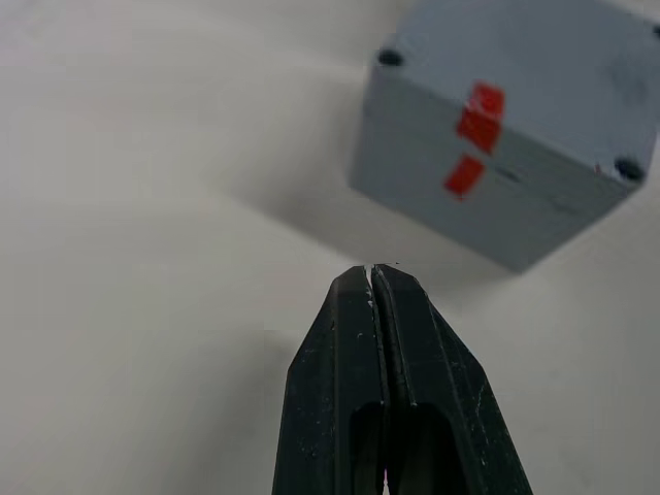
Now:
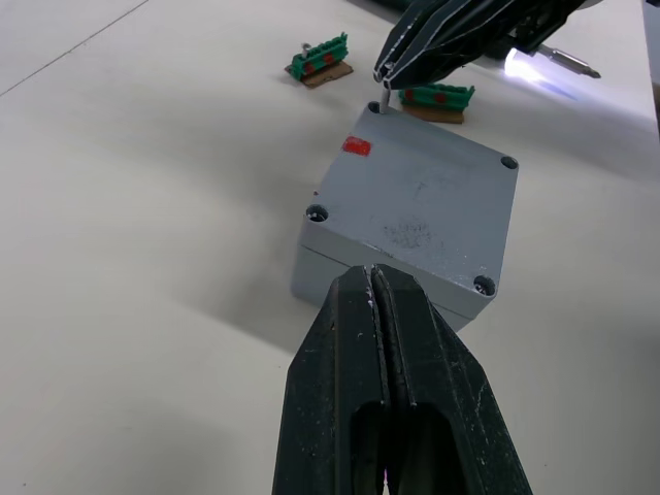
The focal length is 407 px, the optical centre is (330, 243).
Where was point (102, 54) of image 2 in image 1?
out of view
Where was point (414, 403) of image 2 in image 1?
on the gripper
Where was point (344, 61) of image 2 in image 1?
out of view
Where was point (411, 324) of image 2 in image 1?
on the gripper
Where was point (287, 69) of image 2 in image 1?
out of view
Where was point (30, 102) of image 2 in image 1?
out of view
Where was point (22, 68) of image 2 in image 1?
out of view
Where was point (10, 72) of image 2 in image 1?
out of view
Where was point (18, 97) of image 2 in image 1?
out of view
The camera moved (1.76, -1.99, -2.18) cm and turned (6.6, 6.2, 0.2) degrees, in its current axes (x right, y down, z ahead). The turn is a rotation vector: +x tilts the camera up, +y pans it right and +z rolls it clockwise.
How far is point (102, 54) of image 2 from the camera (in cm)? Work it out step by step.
Same point in image 1: out of view, so can't triangulate
Depth ≈ 23.5 cm
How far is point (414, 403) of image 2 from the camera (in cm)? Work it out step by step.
Same point in image 1: it moves with the camera, so can't triangulate
Depth ≈ 5.7 cm
